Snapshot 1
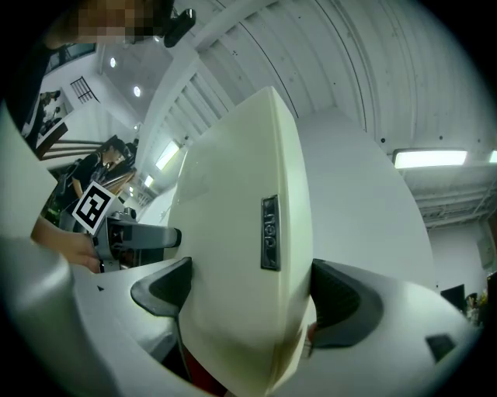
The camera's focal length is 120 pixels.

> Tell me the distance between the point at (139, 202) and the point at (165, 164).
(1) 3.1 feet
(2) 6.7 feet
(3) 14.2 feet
3
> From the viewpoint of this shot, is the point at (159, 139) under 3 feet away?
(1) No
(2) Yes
1
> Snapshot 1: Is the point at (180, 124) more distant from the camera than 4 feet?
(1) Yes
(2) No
1
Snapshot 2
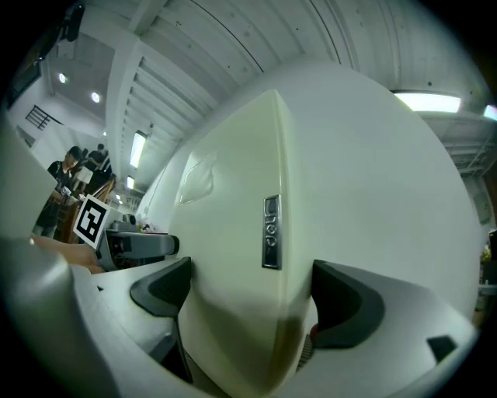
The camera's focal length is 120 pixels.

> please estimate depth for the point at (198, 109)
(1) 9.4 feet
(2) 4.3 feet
2
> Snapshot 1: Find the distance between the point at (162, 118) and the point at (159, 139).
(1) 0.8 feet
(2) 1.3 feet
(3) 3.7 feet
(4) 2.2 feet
4
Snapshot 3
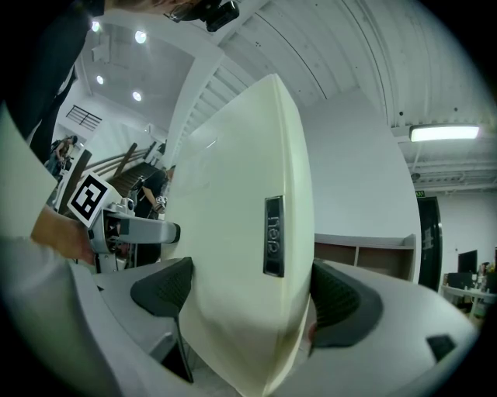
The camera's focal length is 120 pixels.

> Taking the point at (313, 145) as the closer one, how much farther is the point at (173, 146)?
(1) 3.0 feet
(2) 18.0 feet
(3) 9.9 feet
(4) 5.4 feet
4
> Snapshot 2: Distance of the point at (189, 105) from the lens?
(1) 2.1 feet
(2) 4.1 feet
2
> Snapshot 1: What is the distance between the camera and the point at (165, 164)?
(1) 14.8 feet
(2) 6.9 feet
2
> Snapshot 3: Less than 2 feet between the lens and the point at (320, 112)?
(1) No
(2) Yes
1
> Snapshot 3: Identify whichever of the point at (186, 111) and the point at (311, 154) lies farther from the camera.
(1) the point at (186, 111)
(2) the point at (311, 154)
1
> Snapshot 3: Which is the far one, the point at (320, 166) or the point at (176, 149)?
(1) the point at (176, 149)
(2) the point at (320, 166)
1
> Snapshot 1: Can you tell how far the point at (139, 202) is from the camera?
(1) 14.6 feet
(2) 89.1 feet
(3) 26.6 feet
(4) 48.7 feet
1
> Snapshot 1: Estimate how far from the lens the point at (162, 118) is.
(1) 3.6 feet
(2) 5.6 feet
2
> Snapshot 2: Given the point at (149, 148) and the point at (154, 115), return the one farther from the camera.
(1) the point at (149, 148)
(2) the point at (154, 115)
1
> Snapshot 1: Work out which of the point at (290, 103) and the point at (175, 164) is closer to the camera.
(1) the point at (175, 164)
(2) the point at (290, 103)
2
